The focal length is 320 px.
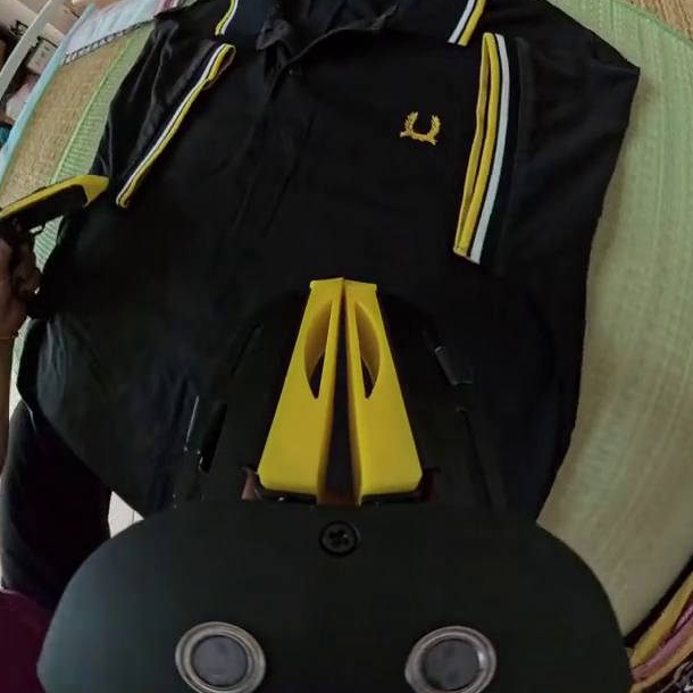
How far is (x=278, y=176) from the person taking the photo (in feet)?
0.72

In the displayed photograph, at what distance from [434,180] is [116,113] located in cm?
35.4

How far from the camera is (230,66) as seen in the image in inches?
8.63

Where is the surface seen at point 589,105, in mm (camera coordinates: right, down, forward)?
(194, -175, 154)

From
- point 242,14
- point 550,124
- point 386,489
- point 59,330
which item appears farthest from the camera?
point 59,330

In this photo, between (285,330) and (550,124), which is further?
(550,124)

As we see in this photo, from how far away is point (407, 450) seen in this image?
69 mm

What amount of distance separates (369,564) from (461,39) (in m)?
0.32

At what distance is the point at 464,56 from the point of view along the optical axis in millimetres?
176

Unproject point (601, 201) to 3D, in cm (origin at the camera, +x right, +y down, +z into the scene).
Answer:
(18.6, -9.4, 16.7)

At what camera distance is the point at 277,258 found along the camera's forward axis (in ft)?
0.74

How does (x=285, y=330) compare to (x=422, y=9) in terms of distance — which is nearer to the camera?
(x=285, y=330)

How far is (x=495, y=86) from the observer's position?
167 millimetres

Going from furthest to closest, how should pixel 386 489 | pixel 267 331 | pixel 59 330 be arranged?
pixel 59 330 → pixel 267 331 → pixel 386 489

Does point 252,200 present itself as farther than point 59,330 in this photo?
No

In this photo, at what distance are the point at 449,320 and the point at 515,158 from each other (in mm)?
125

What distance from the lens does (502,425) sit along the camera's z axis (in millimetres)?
201

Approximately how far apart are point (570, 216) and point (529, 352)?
99 mm

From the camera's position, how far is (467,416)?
0.07 meters

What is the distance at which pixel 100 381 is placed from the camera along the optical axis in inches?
10.59

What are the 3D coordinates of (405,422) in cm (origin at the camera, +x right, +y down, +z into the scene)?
(1.4, 1.8, 7.4)

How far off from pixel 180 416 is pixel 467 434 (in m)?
0.25

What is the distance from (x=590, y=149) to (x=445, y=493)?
25.3 centimetres
